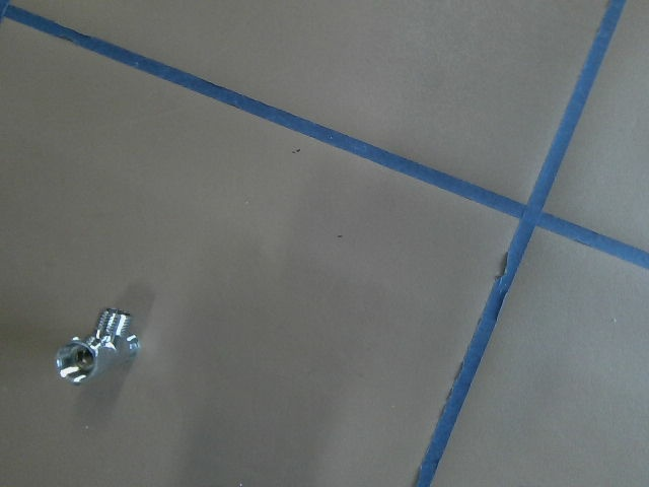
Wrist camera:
**i need the depth for the point at (189, 205)
Answer in inches. Digits only.**
12.6

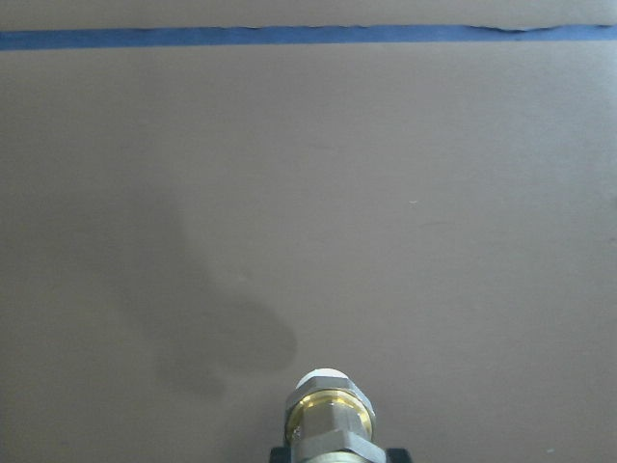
**i need the depth for the point at (523, 429)
Answer in inches. Digits only.**
11.8

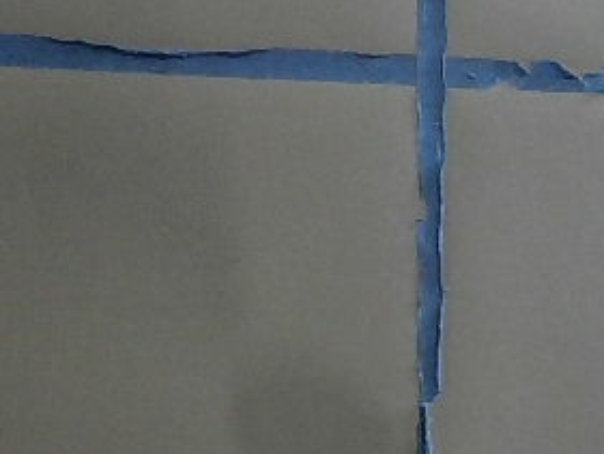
**i need the depth for the point at (119, 130)
Answer in inches. Digits only.**
12.1

